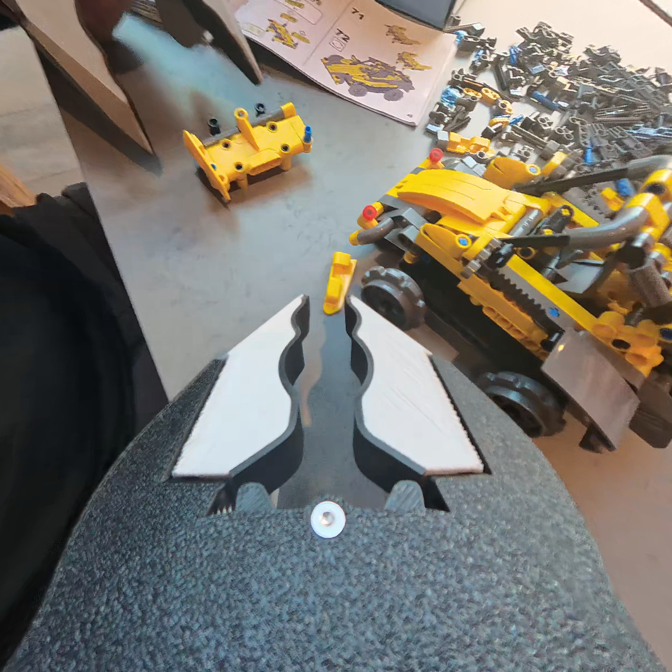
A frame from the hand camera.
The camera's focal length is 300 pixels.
**depth of the spot at (587,31)
A) 48.1 centimetres B) 18.4 centimetres C) 11.3 centimetres D) 29.7 centimetres**
D

**Is the spot at (308,374) at a shallower depth than the spot at (2,35)?
A) No B) Yes**
B

**Please estimate how far the spot at (587,31) lies from the spot at (308,374).
A) 44.4 centimetres B) 89.1 centimetres**
A

**Range to the spot at (622,336)?
A) 8.1 centimetres B) 5.6 centimetres C) 11.8 centimetres**
C

**What distance separates the spot at (605,647) from the spot at (568,379)?
A) 8.8 centimetres B) 2.3 centimetres C) 4.5 centimetres**
A

**Along the camera's depth axis, how much farther is the spot at (25,606) than the spot at (605,647)?
A) 8.1 centimetres B) 16.5 centimetres C) 11.6 centimetres D) 5.6 centimetres**
C

**Give me the depth of the spot at (568,379).
A) 11.1 centimetres B) 17.0 centimetres C) 7.3 centimetres**
A

